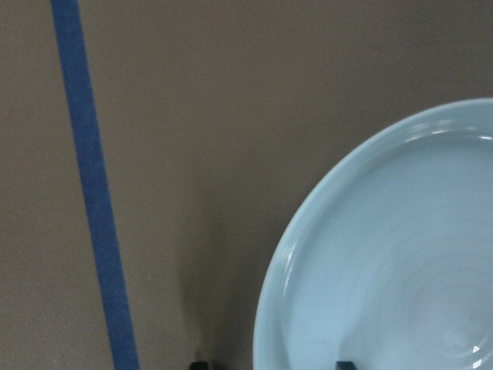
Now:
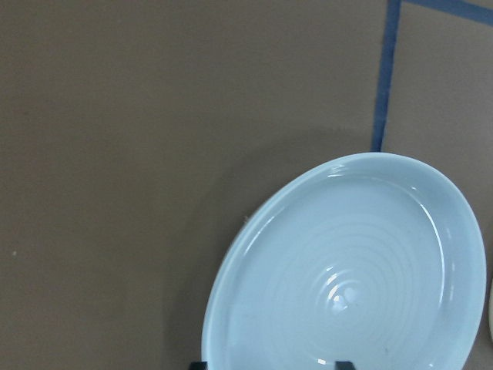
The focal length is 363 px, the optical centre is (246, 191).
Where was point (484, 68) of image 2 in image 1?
out of view
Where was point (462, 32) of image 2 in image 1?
out of view
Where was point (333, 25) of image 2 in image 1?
out of view
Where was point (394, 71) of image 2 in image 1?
out of view
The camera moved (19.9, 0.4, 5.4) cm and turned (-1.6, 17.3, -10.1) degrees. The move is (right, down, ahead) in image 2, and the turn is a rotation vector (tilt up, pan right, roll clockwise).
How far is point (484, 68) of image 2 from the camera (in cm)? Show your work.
Match in image 1: out of view, so can't triangulate
Depth ≈ 24.5 cm
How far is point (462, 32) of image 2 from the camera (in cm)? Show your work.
Match in image 1: out of view, so can't triangulate
Depth ≈ 23.4 cm
